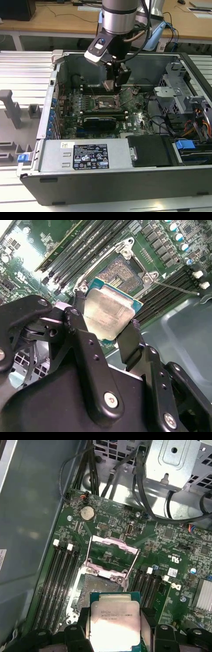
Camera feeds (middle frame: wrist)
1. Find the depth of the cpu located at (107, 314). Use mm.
Around 144 mm
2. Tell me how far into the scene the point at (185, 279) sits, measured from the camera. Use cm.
Around 24.3 cm
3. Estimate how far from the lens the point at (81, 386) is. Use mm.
Around 68 mm
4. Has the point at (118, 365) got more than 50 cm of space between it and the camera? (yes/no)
No
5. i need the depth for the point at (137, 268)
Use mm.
Around 232 mm
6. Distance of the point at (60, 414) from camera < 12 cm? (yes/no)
Yes
